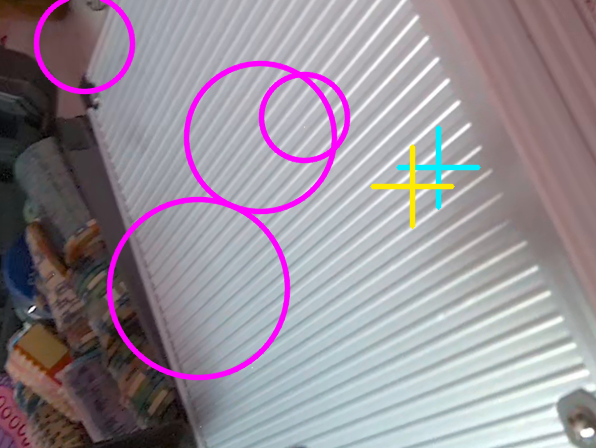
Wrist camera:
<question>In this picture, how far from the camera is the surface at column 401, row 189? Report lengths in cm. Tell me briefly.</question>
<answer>Estimated at 12.9 centimetres.</answer>
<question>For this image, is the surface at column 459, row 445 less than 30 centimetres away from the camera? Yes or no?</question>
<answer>yes</answer>
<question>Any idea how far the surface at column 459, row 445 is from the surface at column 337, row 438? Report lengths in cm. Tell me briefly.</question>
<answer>Somewhere around 5.0 centimetres.</answer>
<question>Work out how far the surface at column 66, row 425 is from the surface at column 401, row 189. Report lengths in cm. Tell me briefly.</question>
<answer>About 45.1 centimetres, straight-line.</answer>
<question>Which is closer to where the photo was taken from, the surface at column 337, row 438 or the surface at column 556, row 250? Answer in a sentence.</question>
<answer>That's the surface at column 556, row 250.</answer>
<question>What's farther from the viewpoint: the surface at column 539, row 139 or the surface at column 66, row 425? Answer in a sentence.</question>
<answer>The surface at column 66, row 425 is deeper.</answer>
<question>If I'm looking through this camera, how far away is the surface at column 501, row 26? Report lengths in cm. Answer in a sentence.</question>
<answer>Its depth is about 11.2 centimetres.</answer>
